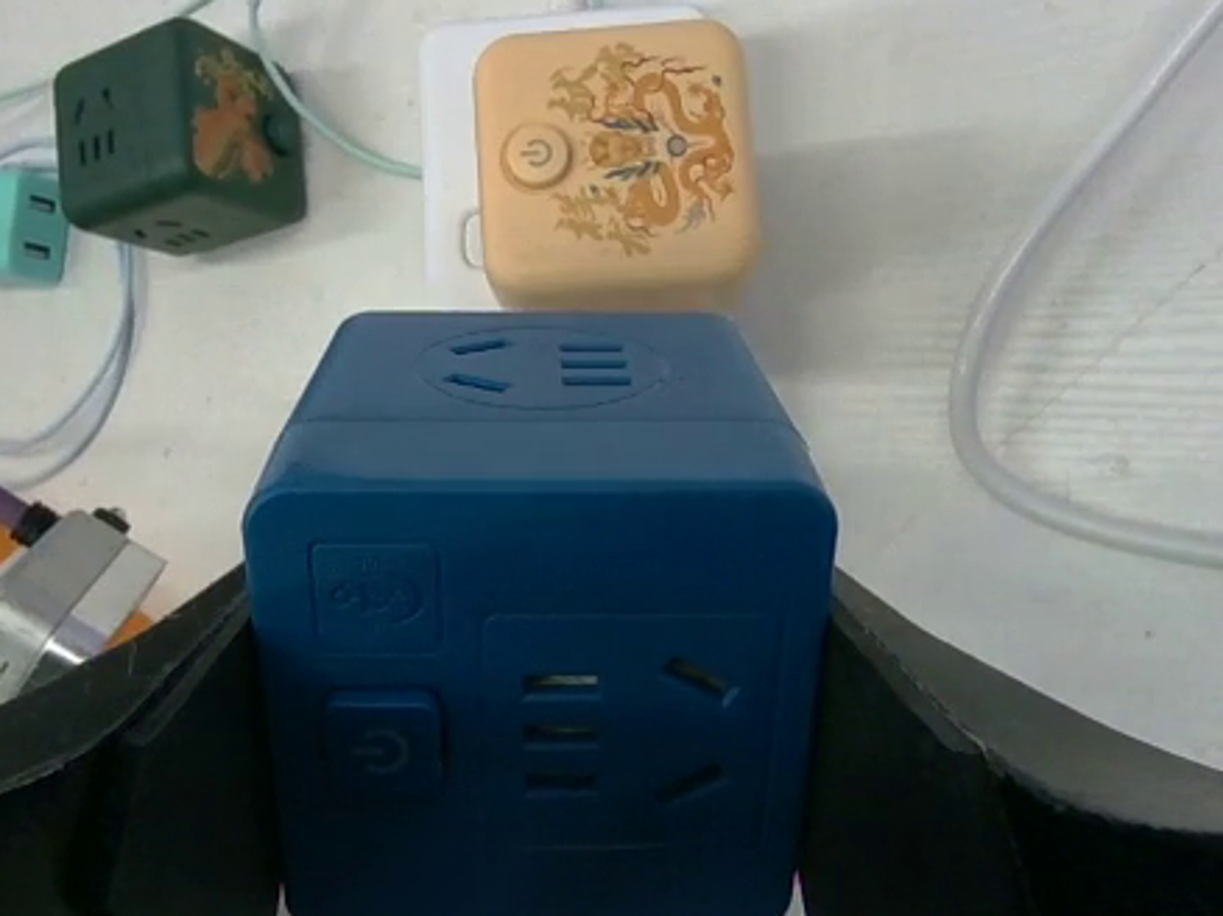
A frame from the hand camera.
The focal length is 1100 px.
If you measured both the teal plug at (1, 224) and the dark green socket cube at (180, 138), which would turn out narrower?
the teal plug
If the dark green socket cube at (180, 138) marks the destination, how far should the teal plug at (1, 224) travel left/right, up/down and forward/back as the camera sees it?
right 4 inches; up 0 inches; back 3 inches
